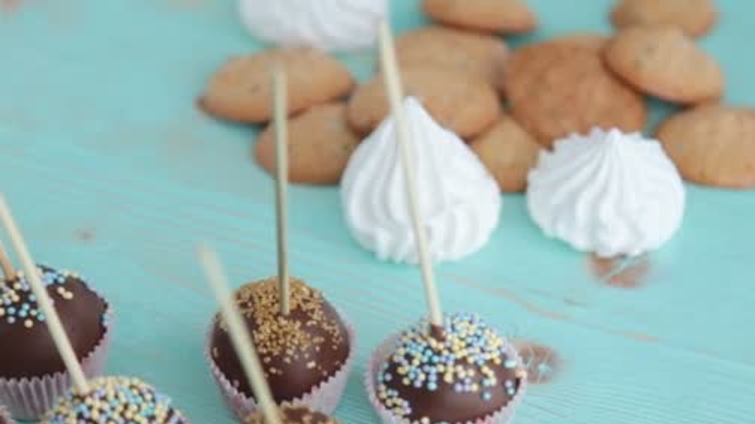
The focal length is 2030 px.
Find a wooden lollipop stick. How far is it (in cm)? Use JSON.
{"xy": [409, 170], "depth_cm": 55.1}
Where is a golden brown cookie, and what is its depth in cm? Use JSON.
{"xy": [256, 89], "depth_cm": 72.8}
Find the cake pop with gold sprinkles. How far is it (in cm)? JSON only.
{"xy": [285, 339], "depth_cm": 58.2}
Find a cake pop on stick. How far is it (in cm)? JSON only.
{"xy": [441, 351], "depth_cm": 57.7}
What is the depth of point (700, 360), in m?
0.636
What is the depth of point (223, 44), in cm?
78.3
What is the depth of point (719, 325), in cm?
64.9
